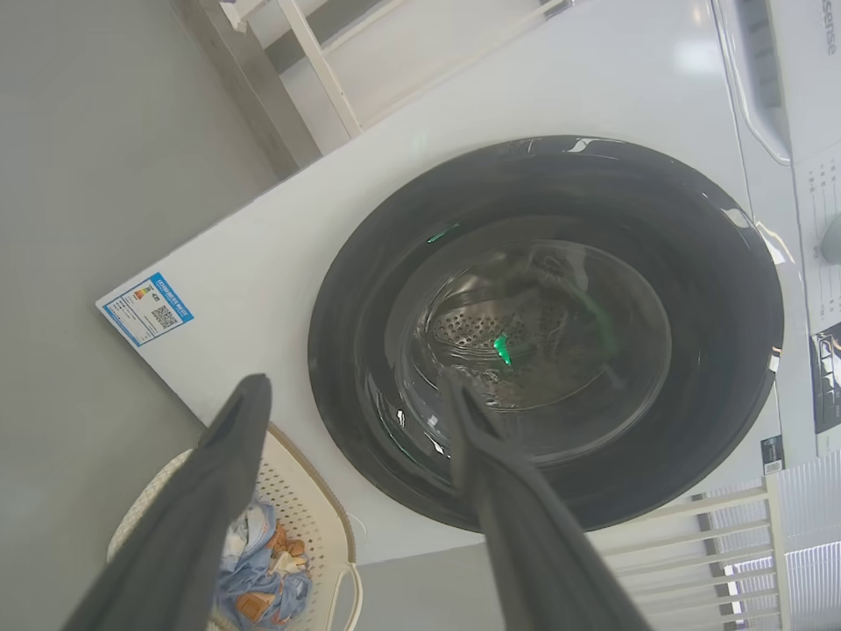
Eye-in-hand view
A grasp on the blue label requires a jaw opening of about 7 cm.
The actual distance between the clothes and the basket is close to 13 cm.
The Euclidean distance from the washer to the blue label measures 23 cm.
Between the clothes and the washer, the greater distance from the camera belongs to the clothes.
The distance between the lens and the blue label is 53 cm.
